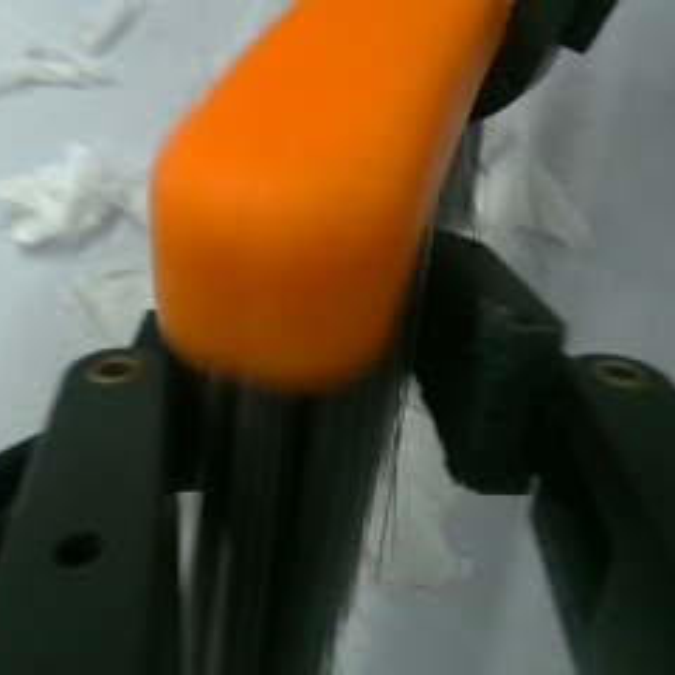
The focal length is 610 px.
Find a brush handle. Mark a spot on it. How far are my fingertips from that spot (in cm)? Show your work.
Where the fingertips would meet: pixel (319, 311), depth ~ 10.8 cm
Brush handle: pixel (302, 161), depth ~ 6.9 cm
Ahead = object depth - fingertip depth = 6.9 - 10.8 = -3.9 cm
Right of the fingertips ~ -0.4 cm
Down from the fingertips ~ -1.5 cm
Distance = sqrt(ahead**2 + right**2 + down**2) = sqrt((-3.9)**2 + (-0.4)**2 + (-1.5)**2) = 4.2 cm
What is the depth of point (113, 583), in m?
0.051
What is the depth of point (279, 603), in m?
0.085
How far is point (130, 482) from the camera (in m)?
0.062
